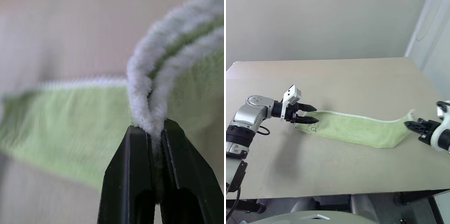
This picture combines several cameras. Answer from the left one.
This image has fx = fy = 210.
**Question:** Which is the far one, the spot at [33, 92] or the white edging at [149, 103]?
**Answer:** spot at [33, 92]

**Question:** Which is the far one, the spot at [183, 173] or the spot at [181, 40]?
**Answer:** spot at [181, 40]

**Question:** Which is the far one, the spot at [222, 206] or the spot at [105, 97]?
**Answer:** spot at [105, 97]

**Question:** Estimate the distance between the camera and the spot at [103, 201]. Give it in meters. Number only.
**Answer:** 0.059

